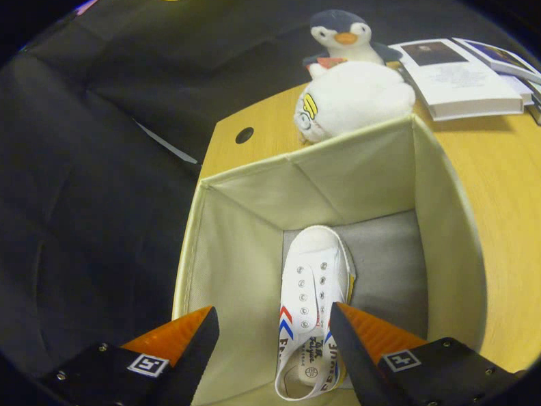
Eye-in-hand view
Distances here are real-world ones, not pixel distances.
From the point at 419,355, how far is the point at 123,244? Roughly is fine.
It comes to 30 inches.
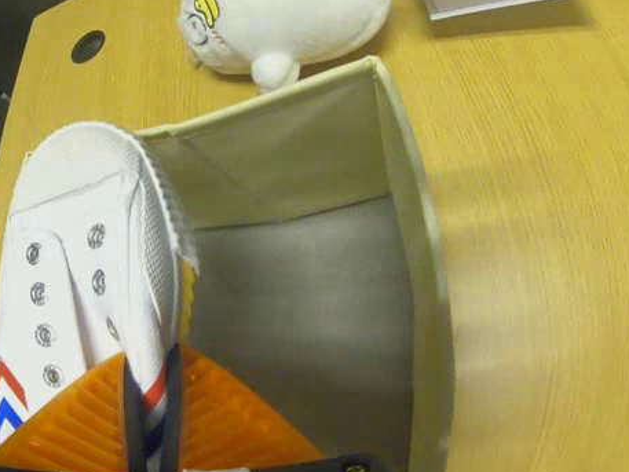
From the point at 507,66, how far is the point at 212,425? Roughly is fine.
It comes to 14 inches.
